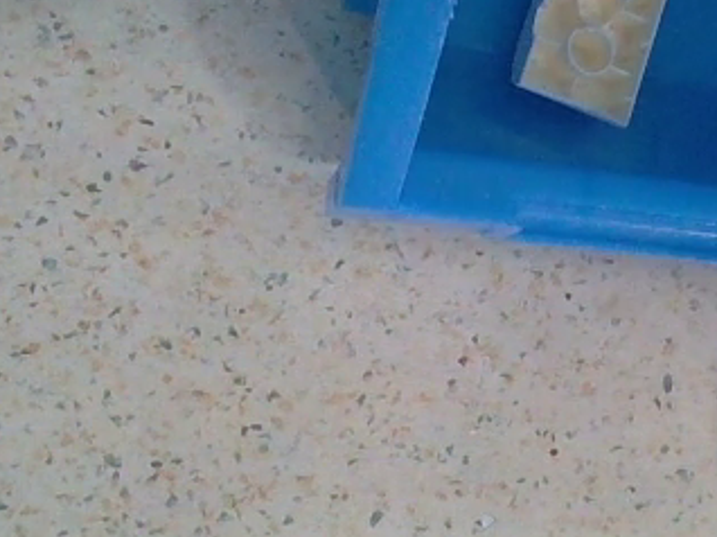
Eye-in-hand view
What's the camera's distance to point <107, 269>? 23.6 centimetres
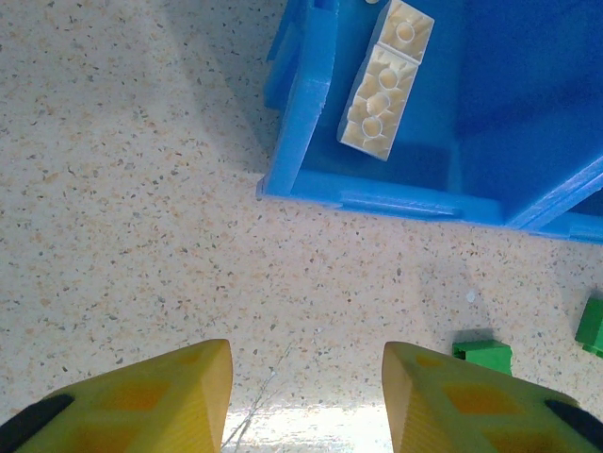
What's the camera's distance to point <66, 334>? 20.5 centimetres
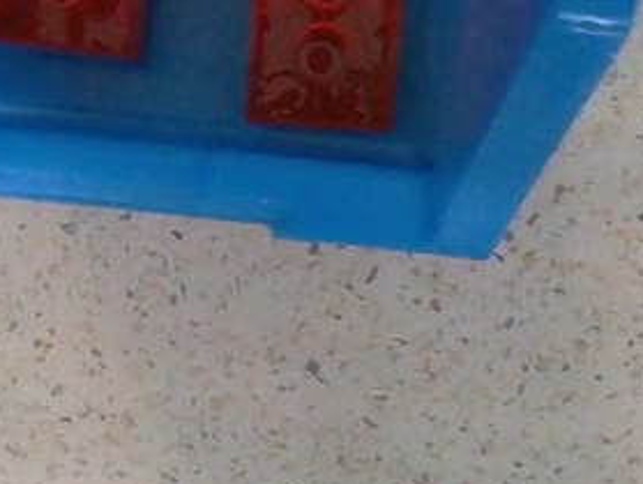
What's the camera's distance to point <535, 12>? 12.0 centimetres
